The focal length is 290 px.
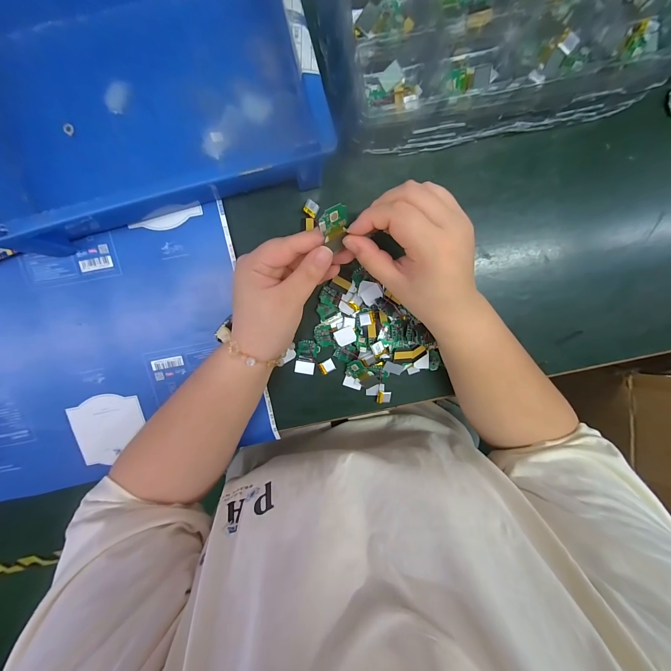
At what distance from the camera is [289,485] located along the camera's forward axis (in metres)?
0.252

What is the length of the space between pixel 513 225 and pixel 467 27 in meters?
0.182

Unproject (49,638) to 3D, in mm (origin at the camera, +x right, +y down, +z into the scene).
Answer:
(-181, 191, 183)

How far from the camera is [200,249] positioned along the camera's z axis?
29.9cm

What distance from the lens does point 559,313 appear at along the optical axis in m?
0.347

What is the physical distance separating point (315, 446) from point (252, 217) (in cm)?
28.1

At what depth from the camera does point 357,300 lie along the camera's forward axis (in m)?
0.317

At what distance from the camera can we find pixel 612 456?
267mm

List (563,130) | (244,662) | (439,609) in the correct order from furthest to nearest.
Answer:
1. (563,130)
2. (439,609)
3. (244,662)

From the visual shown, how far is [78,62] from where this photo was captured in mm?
265

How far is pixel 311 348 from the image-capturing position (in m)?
0.326

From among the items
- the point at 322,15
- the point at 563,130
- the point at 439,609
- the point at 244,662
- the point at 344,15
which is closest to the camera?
the point at 244,662

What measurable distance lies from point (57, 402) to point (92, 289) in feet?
0.440

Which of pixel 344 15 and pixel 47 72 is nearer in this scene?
pixel 344 15

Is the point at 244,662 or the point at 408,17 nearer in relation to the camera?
the point at 244,662

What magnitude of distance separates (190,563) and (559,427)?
0.360 m

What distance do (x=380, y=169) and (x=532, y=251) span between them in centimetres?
19.5

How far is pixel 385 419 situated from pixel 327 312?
0.584 feet

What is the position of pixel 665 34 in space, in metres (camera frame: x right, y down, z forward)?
(0.293, -0.267, 0.257)

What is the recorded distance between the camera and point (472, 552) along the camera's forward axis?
0.201 metres

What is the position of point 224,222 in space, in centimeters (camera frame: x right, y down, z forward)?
(-11.4, -11.5, 29.5)

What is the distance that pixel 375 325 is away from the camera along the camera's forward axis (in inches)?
12.25
